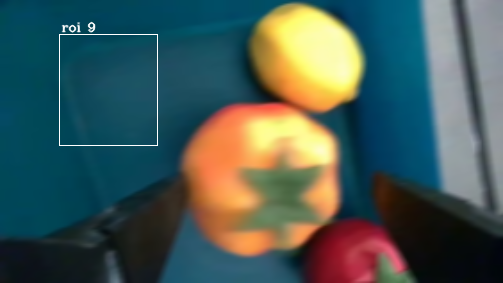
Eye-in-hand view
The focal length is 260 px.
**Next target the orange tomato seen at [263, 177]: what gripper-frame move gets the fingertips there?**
left by 0.005 m, then up by 0.002 m, then forward by 0.005 m

